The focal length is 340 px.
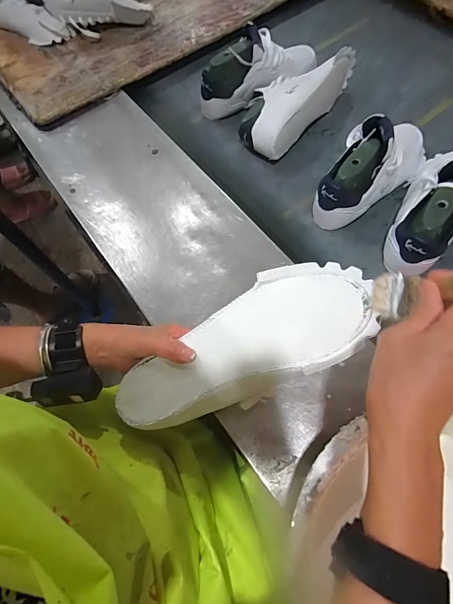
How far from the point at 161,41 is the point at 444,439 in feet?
3.15

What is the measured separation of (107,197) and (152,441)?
44.2 cm

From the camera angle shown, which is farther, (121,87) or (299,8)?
(299,8)

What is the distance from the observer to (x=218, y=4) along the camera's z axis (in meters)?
0.84

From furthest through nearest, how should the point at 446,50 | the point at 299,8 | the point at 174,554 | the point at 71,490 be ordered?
the point at 299,8 > the point at 446,50 > the point at 174,554 > the point at 71,490

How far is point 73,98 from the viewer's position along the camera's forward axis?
0.71 meters

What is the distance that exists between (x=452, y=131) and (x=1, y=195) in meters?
1.61

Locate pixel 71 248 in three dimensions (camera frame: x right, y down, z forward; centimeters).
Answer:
(-64.2, -22.0, 139.5)

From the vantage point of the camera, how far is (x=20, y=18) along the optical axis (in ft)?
2.54

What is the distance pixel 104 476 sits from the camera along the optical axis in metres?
0.27

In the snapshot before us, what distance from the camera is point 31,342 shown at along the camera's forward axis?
37.8cm

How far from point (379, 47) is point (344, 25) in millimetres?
133

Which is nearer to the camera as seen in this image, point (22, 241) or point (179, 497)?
point (179, 497)

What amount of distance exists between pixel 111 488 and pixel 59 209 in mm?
1374

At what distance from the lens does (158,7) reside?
83.2 centimetres

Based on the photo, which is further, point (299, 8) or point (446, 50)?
point (299, 8)

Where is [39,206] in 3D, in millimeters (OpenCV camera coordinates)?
(-835, -426, 1504)

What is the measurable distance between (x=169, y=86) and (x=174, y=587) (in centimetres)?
89.8

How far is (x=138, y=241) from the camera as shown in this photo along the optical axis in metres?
0.58

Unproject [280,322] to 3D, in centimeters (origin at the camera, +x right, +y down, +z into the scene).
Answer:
(5.6, 2.1, 34.8)

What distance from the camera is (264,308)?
35.5 cm

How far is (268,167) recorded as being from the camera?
684mm

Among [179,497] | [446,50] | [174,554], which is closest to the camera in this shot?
[174,554]
